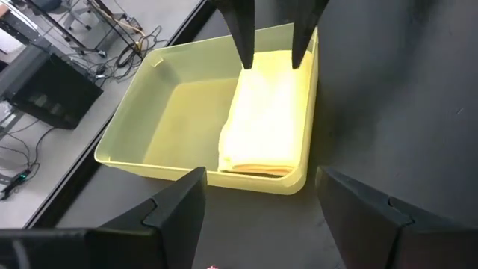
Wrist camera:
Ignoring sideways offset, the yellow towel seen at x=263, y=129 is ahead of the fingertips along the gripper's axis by 136 millimetres.
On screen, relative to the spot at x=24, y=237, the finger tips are higher.
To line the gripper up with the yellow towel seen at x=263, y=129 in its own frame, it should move 12 millimetres right and 22 millimetres down.
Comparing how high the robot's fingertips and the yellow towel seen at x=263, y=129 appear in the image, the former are lower.
